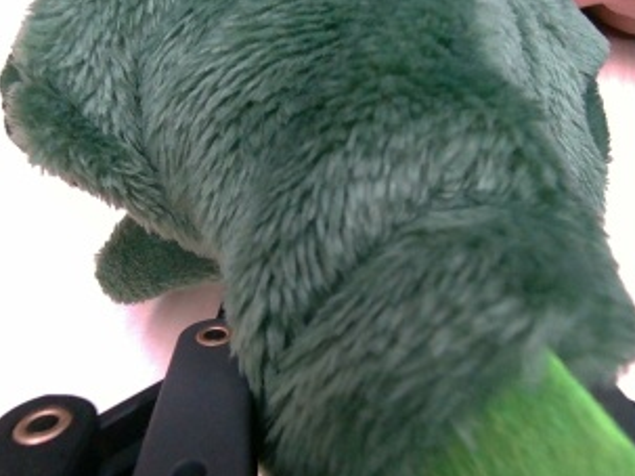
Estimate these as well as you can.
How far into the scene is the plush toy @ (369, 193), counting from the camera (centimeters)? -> 6.9 cm
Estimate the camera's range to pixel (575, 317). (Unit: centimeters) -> 6.2 cm
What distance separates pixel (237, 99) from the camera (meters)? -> 0.078 m
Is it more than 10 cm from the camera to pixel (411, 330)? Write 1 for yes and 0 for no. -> 0
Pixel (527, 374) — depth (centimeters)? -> 5.8 cm
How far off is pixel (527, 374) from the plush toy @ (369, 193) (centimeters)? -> 3.2 cm
